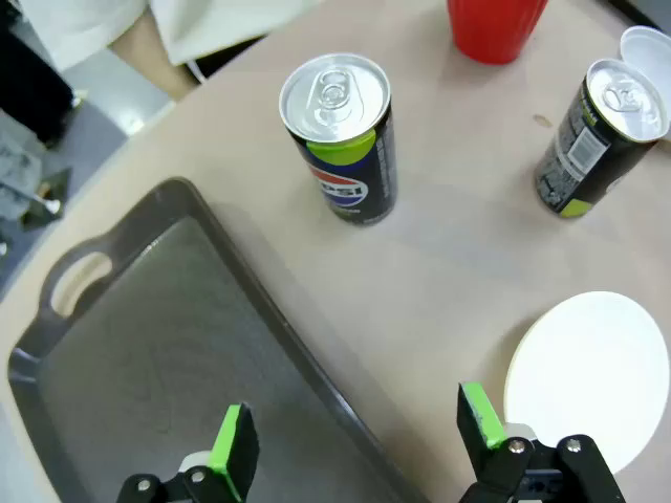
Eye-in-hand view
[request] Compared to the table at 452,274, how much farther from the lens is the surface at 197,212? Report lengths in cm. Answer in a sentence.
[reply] The camera's distance to the surface at 197,212 is greater than its distance to the table at 452,274 by 3.9 centimetres.
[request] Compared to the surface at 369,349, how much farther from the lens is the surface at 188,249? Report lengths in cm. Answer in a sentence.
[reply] The camera's distance to the surface at 188,249 is greater than its distance to the surface at 369,349 by 3.9 centimetres.
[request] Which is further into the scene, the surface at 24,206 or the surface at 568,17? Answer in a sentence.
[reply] Comparing the surface at 568,17 and the surface at 24,206, the more distant object is the surface at 24,206.
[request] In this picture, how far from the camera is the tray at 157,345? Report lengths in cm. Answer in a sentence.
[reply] Seen from the camera, the tray at 157,345 lies at a depth of 27.0 centimetres.
